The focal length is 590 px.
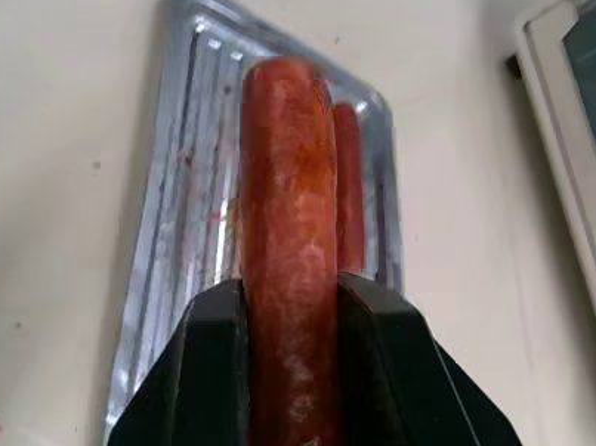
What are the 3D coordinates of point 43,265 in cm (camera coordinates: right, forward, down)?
(-8.5, 18.9, 1.4)

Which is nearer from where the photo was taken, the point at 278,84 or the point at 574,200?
the point at 278,84

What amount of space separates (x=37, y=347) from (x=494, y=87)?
1.115 feet

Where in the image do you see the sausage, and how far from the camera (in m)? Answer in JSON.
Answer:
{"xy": [290, 333], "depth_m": 0.083}

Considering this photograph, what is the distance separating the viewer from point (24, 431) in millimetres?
171

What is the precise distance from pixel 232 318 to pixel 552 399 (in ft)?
1.005

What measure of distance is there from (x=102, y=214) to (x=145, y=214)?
16 mm

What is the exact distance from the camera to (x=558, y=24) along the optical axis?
1.252ft

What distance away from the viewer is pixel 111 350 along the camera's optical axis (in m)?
0.194

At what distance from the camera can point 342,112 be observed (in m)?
0.282

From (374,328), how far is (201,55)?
19.7 cm

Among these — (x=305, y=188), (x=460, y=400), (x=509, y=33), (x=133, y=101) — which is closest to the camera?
(x=460, y=400)

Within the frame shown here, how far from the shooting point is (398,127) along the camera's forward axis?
330 millimetres

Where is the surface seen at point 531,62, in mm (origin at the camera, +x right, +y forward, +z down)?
(152, 392, -105)

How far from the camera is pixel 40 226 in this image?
7.57 inches

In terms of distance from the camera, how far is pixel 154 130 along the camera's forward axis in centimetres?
22.3

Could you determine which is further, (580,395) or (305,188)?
(580,395)

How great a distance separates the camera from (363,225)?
0.272m
